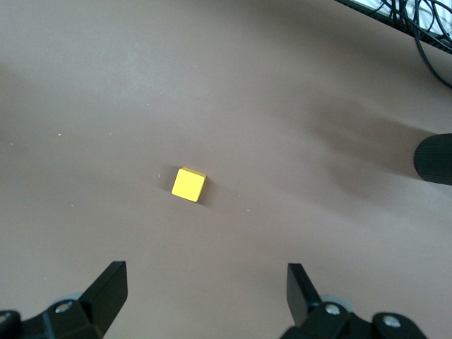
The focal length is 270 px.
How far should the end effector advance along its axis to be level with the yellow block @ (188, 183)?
To be level with the yellow block @ (188, 183), the gripper must still advance 0.345 m.

